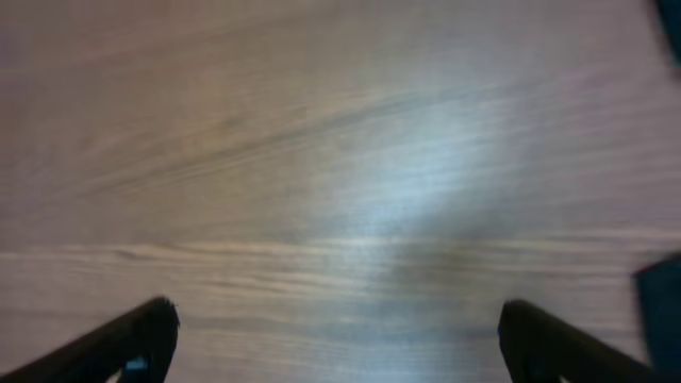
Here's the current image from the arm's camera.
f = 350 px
Question: Is pixel x=246, y=159 at less than 500mm from the camera? Write 1 for yes and 0 for no.
Answer: 1

Question: Answer this for the image: pixel x=444, y=64 closer to the camera than pixel x=68, y=128? Write 1 for yes and 0 for no.
Answer: 1

Question: What distance is pixel x=380, y=186 from the camera at? (in mm)
Answer: around 302mm

Question: From where this photo was taken, how far away is pixel x=89, y=104? (in mm)
Answer: around 395mm

Question: Depth-wise, which is further back, pixel x=447, y=138 or pixel x=188, y=49?
Answer: pixel x=188, y=49

